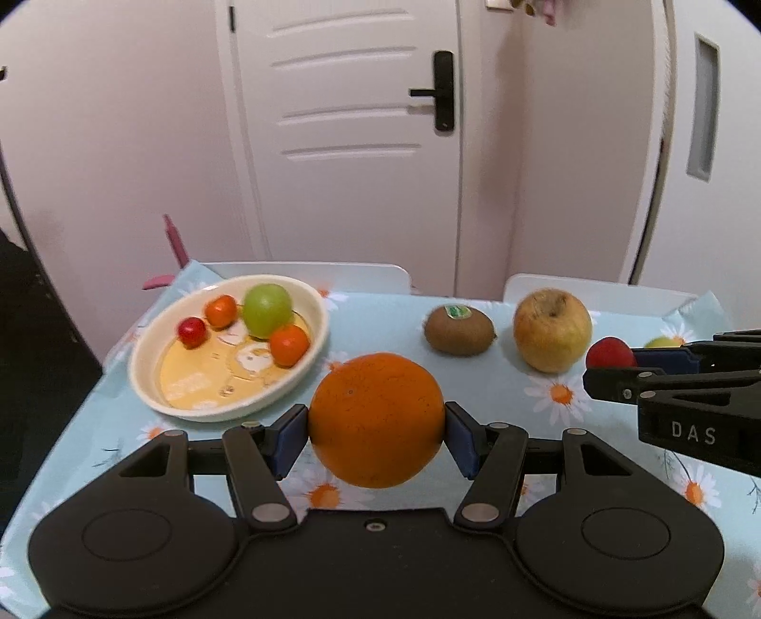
Which direction word would mislead someone about where the big russet apple located at [551, 323] is relative to the large orange located at [376, 413], right or left?
Answer:
left
If the kiwi located at [455, 329] and the large orange located at [376, 413] were towed in a line straight toward the camera, would the large orange located at [376, 413] be in front?
Answer:
yes
If this photo were flipped horizontally, left to right, would the small orange located at [289, 342] be on the right or left side of the big russet apple located at [551, 323]?
Answer:
right
Between the small orange located at [289, 342] and the kiwi located at [455, 329], which would min() with key set to pixel x return, the kiwi located at [455, 329] or the small orange located at [289, 342]?
Answer:
the small orange
If the camera were focused on the large orange located at [376, 413], would switching to the green apple located at [268, 306] mean focusing nearer?
Answer:
no
Sorting the green apple located at [268, 306] and the large orange located at [376, 413] by pixel row counted from the top, smallest first, which ends up first in the list: the large orange located at [376, 413] or the green apple located at [268, 306]?
Answer:
the green apple
